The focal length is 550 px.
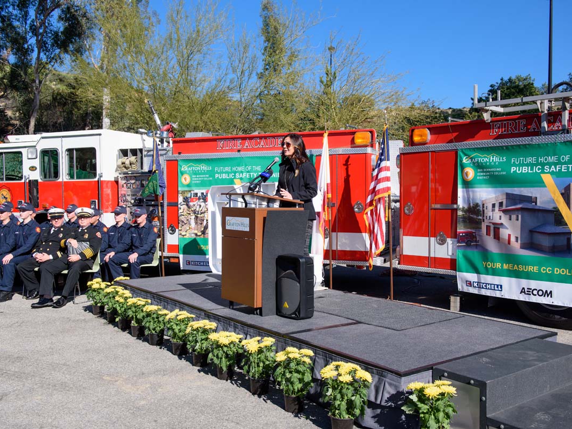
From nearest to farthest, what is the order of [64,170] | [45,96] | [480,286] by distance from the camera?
1. [480,286]
2. [64,170]
3. [45,96]

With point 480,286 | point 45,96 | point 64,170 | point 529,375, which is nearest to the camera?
point 529,375

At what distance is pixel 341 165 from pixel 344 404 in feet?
18.9

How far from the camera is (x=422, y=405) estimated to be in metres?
3.64

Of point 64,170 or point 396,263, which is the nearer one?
point 396,263

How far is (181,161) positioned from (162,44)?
12670 millimetres

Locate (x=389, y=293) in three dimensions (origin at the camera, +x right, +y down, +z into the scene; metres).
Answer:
(1.91, 1.46, 10.20)

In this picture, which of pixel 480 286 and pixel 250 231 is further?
pixel 480 286

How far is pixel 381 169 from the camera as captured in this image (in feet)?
27.4

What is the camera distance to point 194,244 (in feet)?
34.7

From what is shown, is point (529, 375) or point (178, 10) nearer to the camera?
point (529, 375)

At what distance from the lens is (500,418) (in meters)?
3.74

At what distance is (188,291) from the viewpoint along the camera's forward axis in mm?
7804

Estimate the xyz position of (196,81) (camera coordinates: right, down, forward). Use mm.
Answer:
(-3519, -5244, 21956)

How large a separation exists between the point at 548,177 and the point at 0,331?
302 inches

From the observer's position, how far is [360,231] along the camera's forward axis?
29.9 ft

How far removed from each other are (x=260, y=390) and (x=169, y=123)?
8.67 metres

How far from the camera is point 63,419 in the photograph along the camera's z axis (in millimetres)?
4545

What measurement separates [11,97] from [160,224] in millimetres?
27864

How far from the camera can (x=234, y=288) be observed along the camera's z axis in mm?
6192

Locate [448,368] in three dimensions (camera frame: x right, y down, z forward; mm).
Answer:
(1202, 1136, 4086)

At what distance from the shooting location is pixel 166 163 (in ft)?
36.5

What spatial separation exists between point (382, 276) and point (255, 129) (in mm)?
12315
